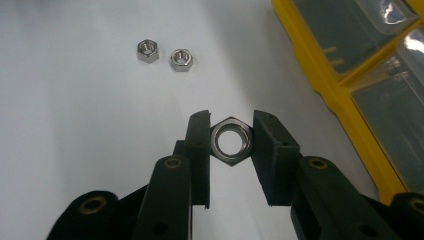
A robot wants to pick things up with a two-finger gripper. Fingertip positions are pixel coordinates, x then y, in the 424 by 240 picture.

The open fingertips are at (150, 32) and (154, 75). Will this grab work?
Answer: Yes

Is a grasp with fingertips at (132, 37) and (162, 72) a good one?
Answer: Yes

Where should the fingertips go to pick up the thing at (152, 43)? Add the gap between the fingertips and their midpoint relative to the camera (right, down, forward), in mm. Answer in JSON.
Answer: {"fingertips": [[129, 59], [168, 48]], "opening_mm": 44, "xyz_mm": [-67, -71, 234]}

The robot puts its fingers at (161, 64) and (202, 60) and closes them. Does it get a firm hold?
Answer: Yes

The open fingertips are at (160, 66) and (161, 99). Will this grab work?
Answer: No

